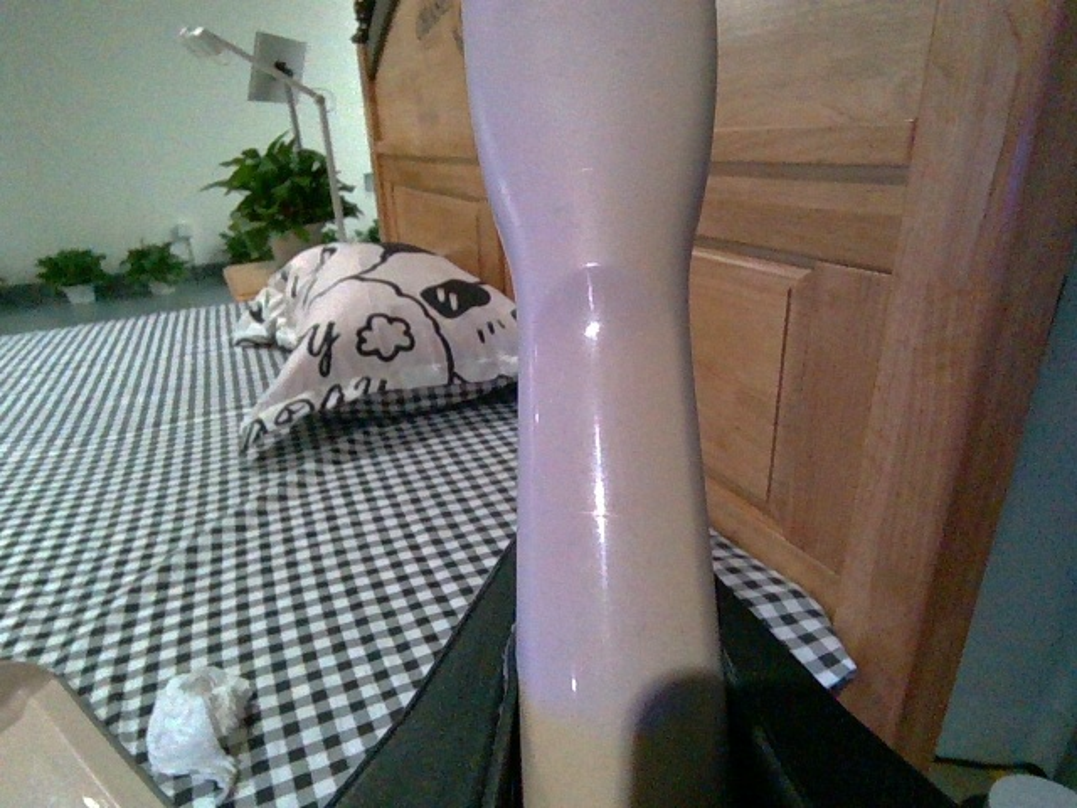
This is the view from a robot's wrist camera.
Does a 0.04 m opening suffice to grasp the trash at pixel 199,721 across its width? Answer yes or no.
no
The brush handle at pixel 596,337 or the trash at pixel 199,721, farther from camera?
the trash
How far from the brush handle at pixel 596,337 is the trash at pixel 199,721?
Best guess: 43.4 cm.
